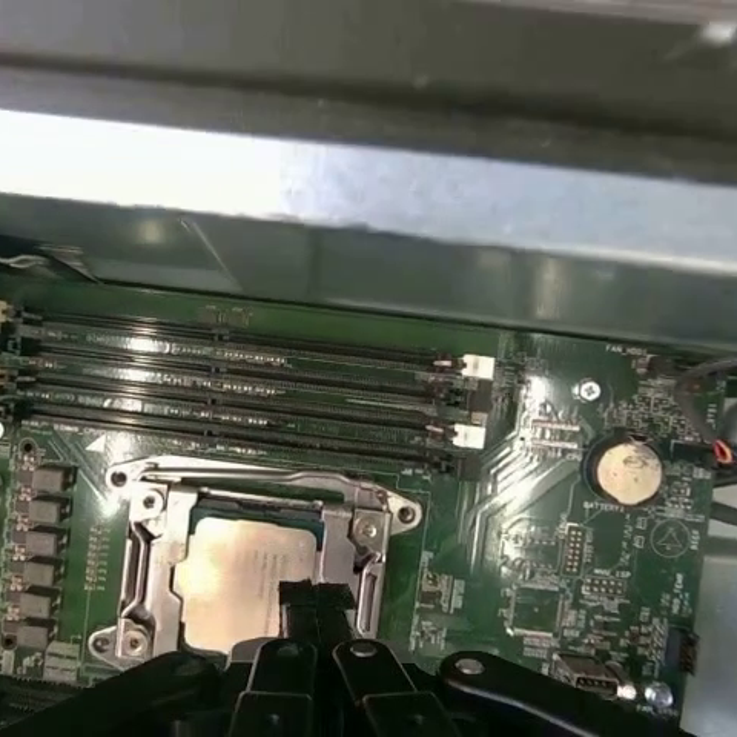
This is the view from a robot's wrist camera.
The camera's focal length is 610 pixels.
(1) Tell me if the coin battery would slide into a 0.009 m opening without touching the sides. Reply YES or NO.
Solution: NO
(2) What's the depth of the cpu in this frame? (Unit: metres) Roughly is fine.
Solution: 0.19 m
(3) What's the range from the camera to the coin battery? (Unit: metres) Roughly is fine.
Solution: 0.19 m
